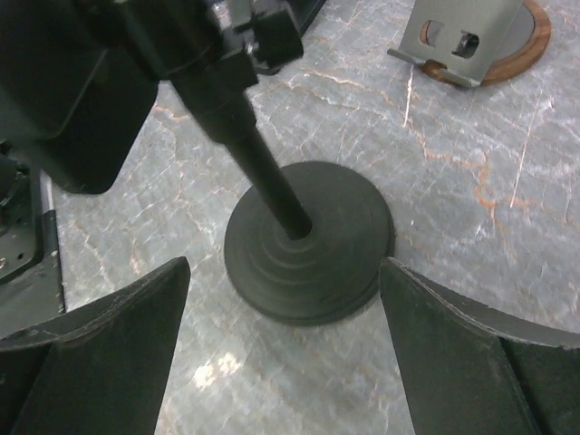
### Which way should the camera turn, right or left, for the wooden disc to leave the frame before whatever is at the centre of the current view does?
left

### Mirror this picture across its horizontal midline: is the wooden disc now left or right of centre?
right

